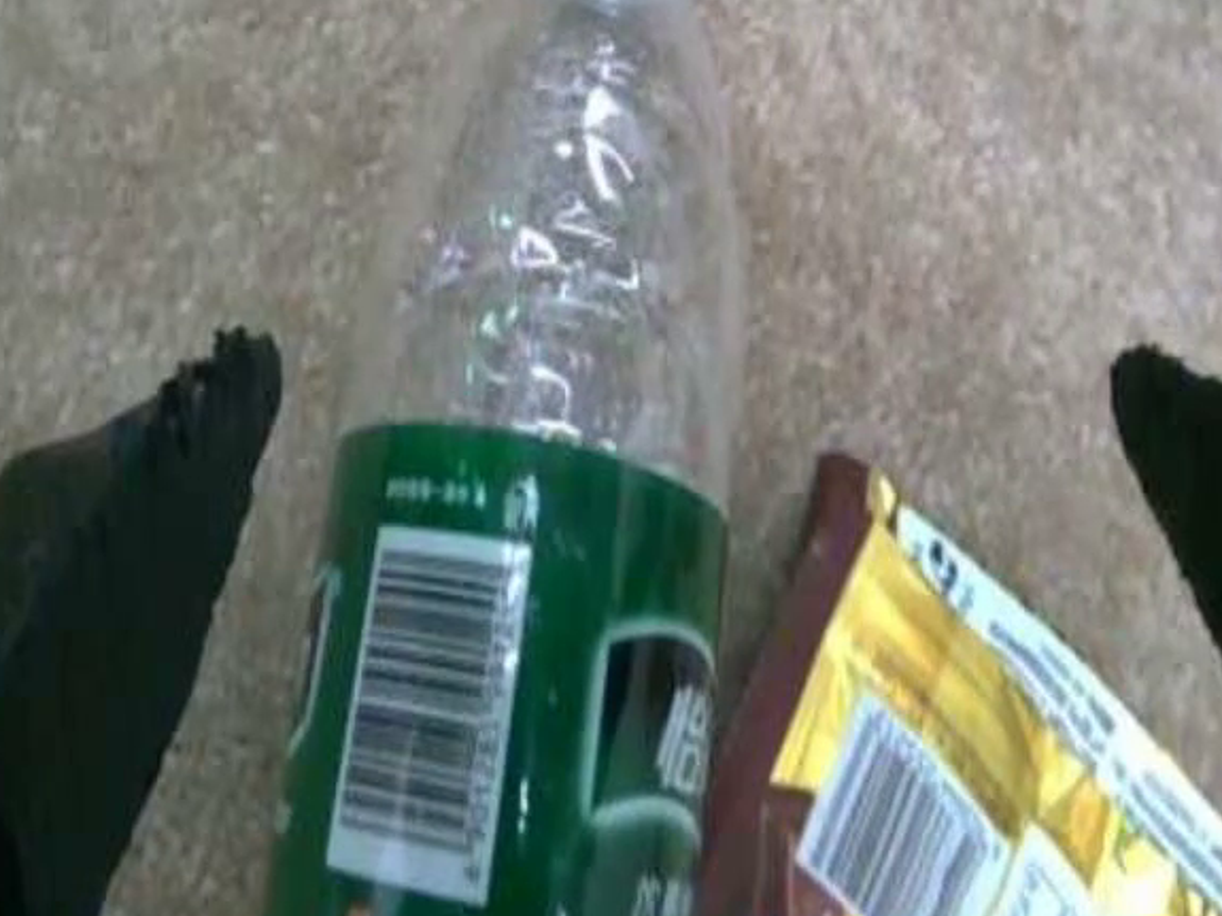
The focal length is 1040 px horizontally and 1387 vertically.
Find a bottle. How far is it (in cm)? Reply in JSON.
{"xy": [500, 738], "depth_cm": 12.2}
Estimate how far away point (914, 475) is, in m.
0.211
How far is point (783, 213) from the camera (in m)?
0.211
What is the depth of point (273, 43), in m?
0.190
